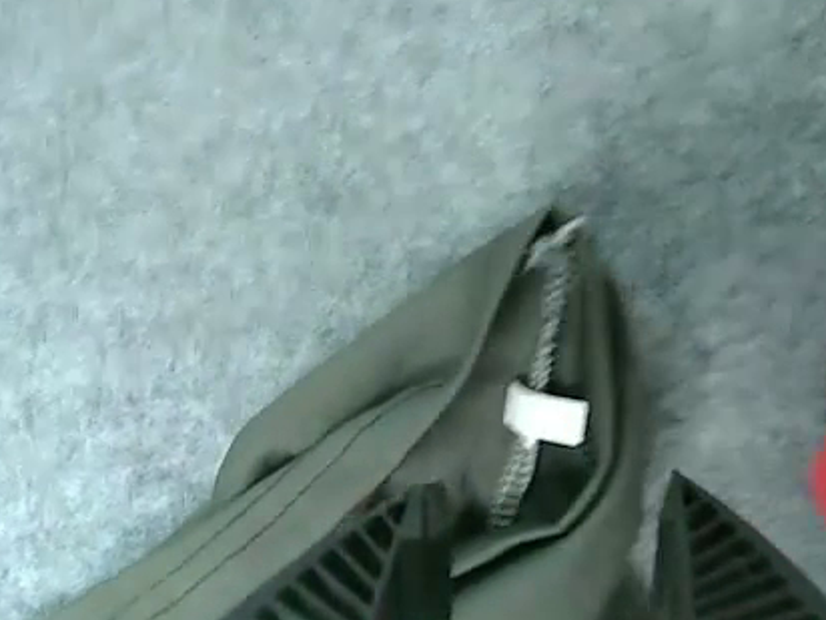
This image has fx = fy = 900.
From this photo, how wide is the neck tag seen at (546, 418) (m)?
about 0.012 m

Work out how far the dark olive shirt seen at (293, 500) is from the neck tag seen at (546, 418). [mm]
about 64 mm

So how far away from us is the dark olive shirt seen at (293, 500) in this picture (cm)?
about 21.5 cm

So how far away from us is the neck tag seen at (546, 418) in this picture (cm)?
about 20.4 cm

